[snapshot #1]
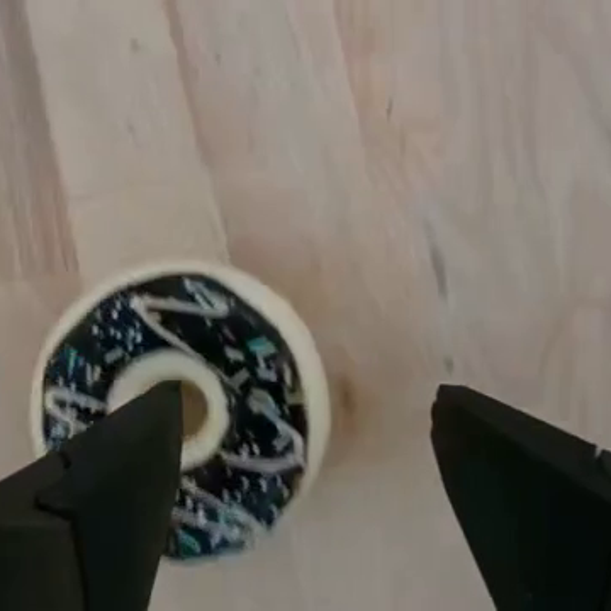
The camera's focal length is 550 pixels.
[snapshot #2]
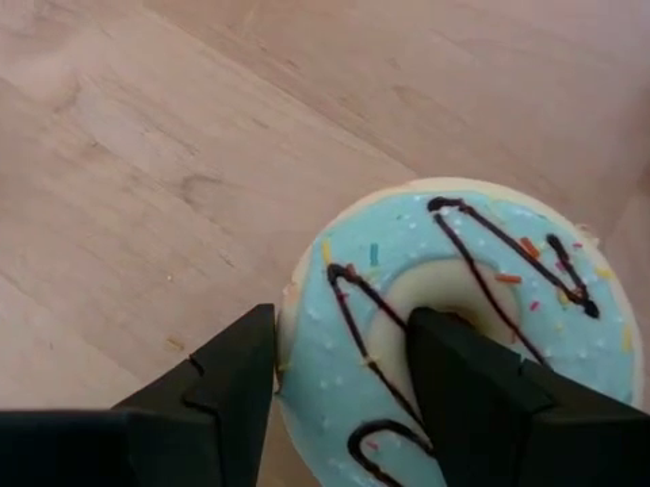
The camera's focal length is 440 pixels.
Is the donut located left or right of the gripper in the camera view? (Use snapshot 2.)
right
